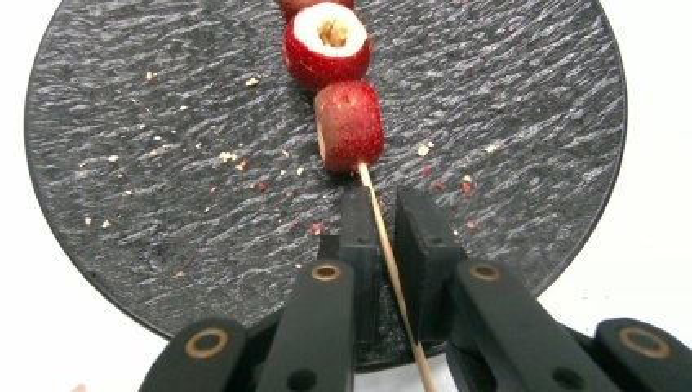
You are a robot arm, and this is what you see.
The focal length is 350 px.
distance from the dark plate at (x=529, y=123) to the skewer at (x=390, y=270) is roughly 7.9 centimetres
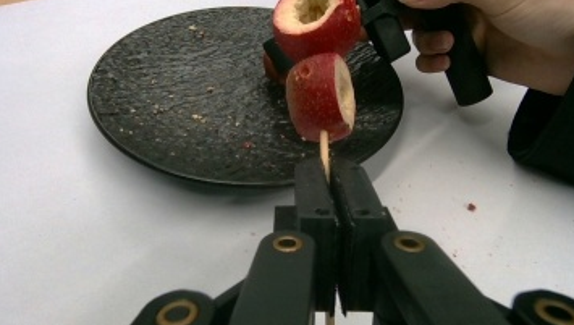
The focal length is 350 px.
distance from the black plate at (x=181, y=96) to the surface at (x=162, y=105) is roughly 1.7 centimetres
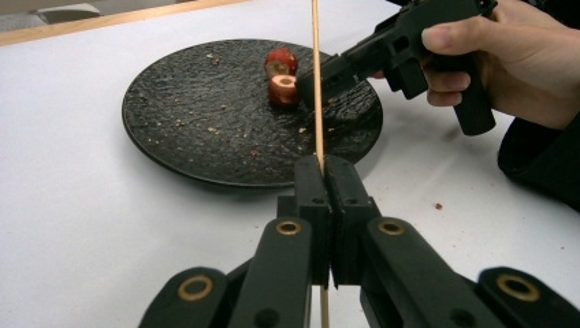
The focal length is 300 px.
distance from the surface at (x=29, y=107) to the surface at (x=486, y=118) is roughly 37.0 centimetres
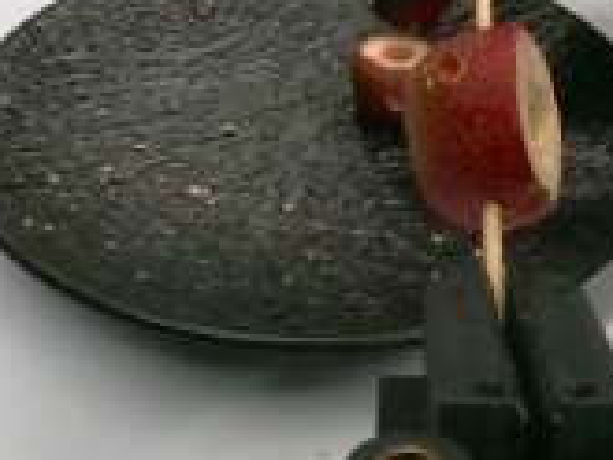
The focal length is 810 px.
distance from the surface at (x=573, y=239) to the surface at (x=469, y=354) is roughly 13.4 centimetres
